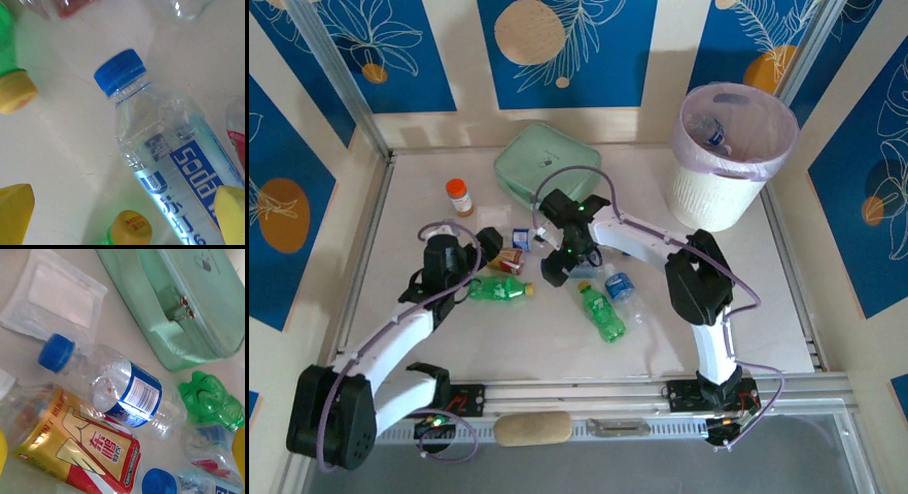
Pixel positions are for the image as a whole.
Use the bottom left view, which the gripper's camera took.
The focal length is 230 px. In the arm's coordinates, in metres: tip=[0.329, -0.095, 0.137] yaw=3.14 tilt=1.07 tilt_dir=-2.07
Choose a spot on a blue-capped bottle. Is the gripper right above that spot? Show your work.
Blue-capped bottle: pixel (122, 390)
Spot straight below the gripper: (46, 447)
Error right in the image ≈ 0.062 m
Error up in the image ≈ 0.046 m
Image right, in the arm's axes = (cos(yaw), sin(yaw)) = (cos(3.14), sin(3.14)) = (-1.000, 0.002)
Image up, in the arm's axes = (-sin(yaw), cos(yaw)) = (-0.002, -1.000)
Move = error right × image right + error up × image up = 0.062 × (-1.000, 0.002) + 0.046 × (-0.002, -1.000) = (-0.062, -0.046) m
Target = tip + move = (0.329, -0.095) + (-0.062, -0.046) = (0.267, -0.141) m
Distance to move = √((-0.062)² + (-0.046)²) = 0.077 m
Lined up (within 0.02 m)? 0.077 ≥ 0.02, so no
